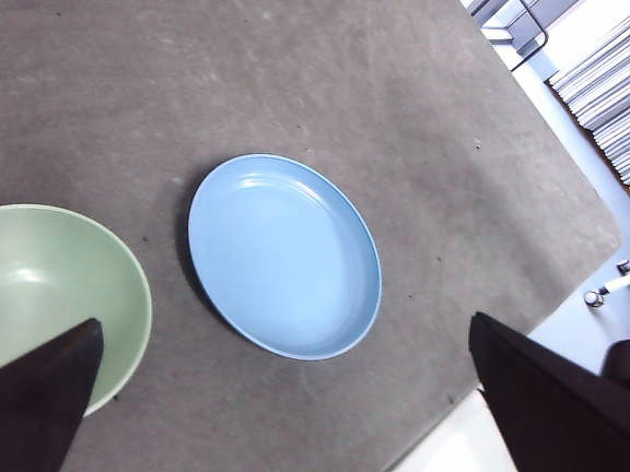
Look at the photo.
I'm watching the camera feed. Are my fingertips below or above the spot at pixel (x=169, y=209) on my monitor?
Below

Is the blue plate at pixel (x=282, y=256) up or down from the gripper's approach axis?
Down

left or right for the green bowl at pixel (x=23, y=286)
Left

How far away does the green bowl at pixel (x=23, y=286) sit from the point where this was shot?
13 inches

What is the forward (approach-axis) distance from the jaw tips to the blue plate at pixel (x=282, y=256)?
12 inches

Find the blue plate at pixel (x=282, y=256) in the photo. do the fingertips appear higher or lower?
Lower

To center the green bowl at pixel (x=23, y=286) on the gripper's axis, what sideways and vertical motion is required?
7 inches to the left, 4 inches down

